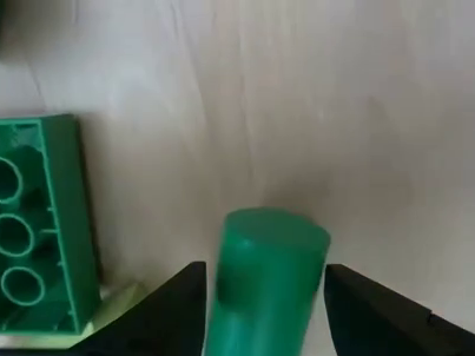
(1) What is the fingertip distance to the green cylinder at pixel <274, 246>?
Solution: 1.7 cm
